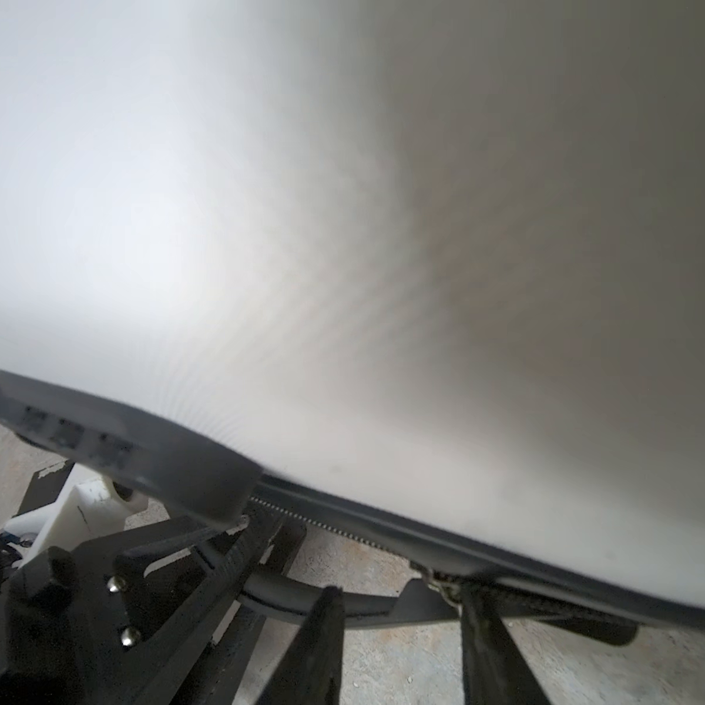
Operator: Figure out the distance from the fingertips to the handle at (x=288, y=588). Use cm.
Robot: 8.0
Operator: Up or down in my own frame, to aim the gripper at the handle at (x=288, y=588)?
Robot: down
